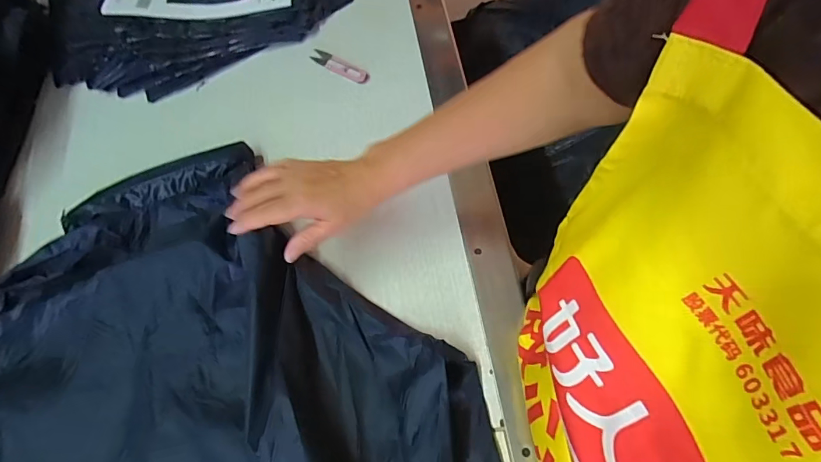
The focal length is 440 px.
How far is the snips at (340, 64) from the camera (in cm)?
63.2
